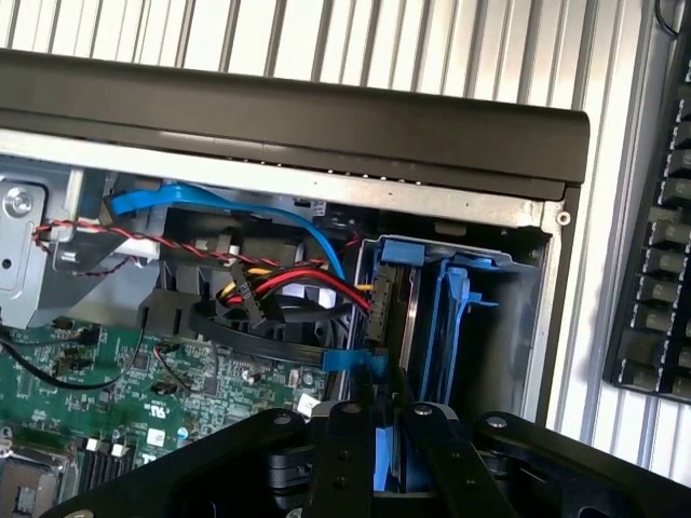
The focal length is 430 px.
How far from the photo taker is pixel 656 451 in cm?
29.8

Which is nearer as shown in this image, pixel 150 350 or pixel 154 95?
pixel 154 95

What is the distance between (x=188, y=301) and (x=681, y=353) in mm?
304

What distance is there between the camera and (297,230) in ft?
0.74

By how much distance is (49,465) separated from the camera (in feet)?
1.06

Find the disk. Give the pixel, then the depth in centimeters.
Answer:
(390, 314), 17.3 centimeters

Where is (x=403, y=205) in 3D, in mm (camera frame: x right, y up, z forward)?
(21, 21, 156)

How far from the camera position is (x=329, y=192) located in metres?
0.16

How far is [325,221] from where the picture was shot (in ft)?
0.63

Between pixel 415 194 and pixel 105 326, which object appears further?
pixel 105 326

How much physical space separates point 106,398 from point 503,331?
296 millimetres

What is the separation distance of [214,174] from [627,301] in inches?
10.92

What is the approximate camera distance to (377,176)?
0.520 feet

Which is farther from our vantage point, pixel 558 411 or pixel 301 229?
pixel 558 411

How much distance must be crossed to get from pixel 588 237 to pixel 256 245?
9.49 inches

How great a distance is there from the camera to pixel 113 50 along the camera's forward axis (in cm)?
36.2

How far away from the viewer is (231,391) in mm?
314

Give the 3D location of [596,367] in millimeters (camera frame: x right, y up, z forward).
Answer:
(182, -75, 305)
